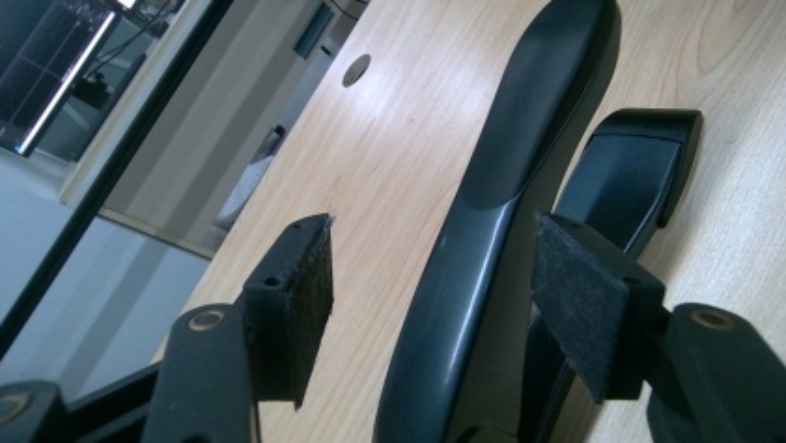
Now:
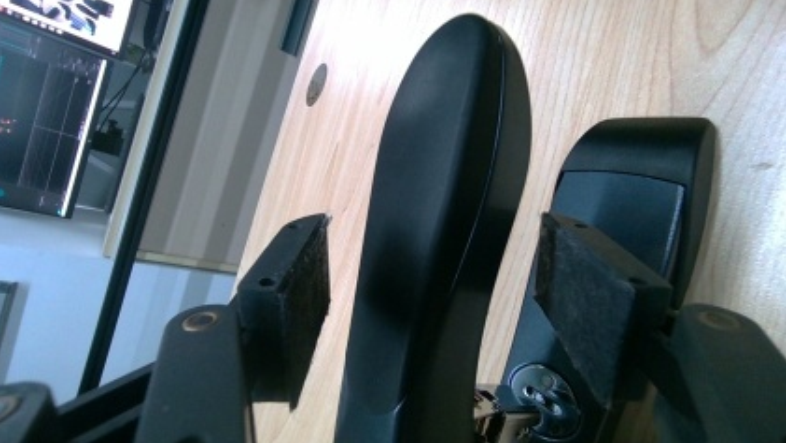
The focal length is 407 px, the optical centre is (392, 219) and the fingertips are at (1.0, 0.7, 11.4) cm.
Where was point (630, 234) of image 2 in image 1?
[631, 186]
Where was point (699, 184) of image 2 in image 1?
[689, 146]
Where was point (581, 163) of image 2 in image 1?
[607, 130]
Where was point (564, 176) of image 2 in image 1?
[592, 141]
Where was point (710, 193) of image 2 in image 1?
[693, 157]
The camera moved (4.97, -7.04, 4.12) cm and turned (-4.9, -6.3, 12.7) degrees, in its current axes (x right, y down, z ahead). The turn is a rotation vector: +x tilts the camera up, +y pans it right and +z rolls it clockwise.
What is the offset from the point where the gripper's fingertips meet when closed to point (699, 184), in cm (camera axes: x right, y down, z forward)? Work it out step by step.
Same point in image 1: (689, 146)
Lens distortion: small
With the camera's turn undone = (689, 146) rotated by (4.9, 6.3, -12.7) degrees = (742, 24)
Parallax in y = 24 - 184 = -160 px
Pixels from centre = 24 - 219 = -195 px
Depth = (focal length × move down - pixels from centre × move ahead) / parallax = (407 × (-7.04) - (-195) × 4.12) / (-160) = (-2865.28 - (-803.4)) / (-160) = -2061.88 / (-160) = 12.9 cm
Right of the camera = (x - centre x) × depth / focal length = (699 - 392) × 12.9 / 407 = 9.7 cm
Down from the camera = (y - centre y) × depth / focal length = (184 - 219) × 12.9 / 407 = -1.1 cm
From the fingertips = (right, down, depth) - fingertips = (9.7, -1.1, 12.9) - (1.0, 0.7, 11.4) = (8.7, -1.8, 1.5) cm
If I closed now, would that point be between the fingertips? no
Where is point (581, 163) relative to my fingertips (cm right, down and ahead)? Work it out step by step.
Same point in image 1: (607, 130)
Lens distortion: small
With the camera's turn undone = (607, 130) rotated by (4.9, 6.3, -12.7) degrees = (643, 30)
Parallax in y = 30 - 163 = -133 px
Pixels from centre = 30 - 219 = -189 px
Depth = (focal length × move down - pixels from centre × move ahead) / parallax = (407 × (-7.04) - (-189) × 4.12) / (-133) = (-2865.28 - (-778.68)) / (-133) = -2086.6 / (-133) = 15.7 cm
Right of the camera = (x - centre x) × depth / focal length = (581 - 392) × 15.7 / 407 = 7.3 cm
Down from the camera = (y - centre y) × depth / focal length = (163 - 219) × 15.7 / 407 = -2.2 cm
From the fingertips = (right, down, depth) - fingertips = (7.3, -2.2, 15.7) - (1.0, 0.7, 11.4) = (6.3, -2.9, 4.3) cm
If I closed now, would that point be between the fingertips? no
